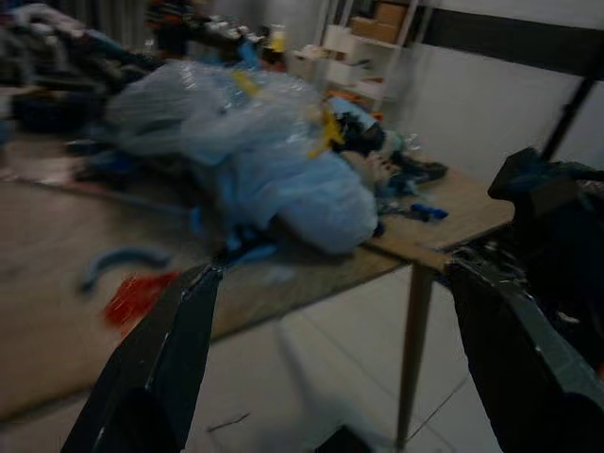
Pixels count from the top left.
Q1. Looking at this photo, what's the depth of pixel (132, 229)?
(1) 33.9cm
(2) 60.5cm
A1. (1) 33.9cm

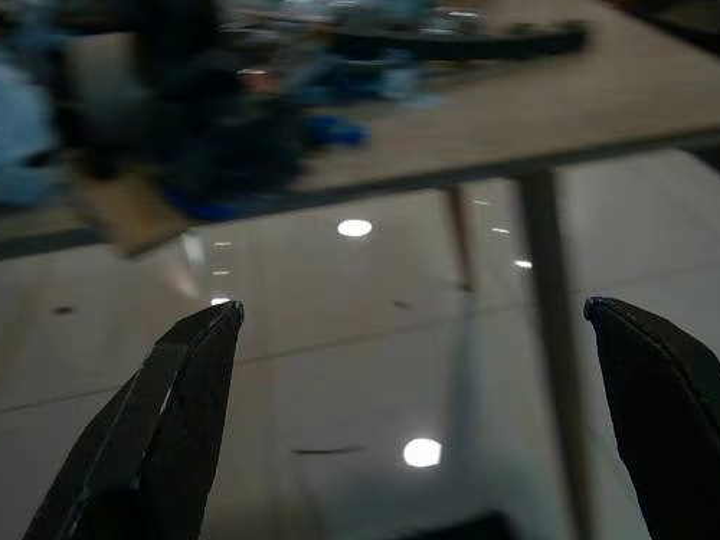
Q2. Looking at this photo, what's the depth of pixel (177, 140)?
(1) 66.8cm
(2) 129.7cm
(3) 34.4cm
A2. (3) 34.4cm

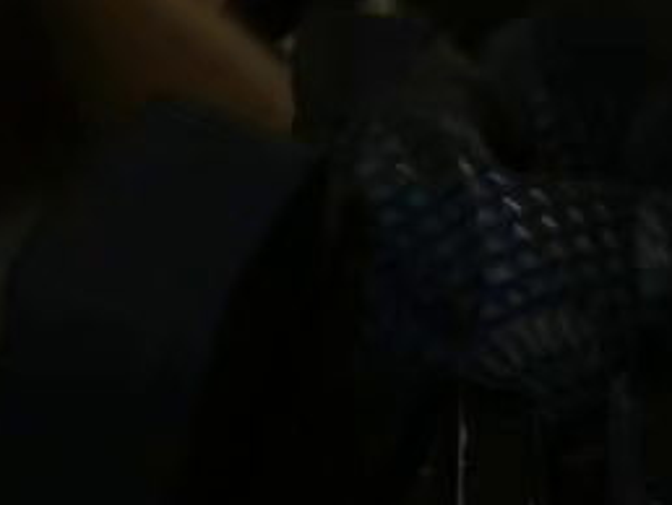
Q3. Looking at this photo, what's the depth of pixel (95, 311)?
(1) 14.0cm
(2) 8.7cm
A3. (2) 8.7cm

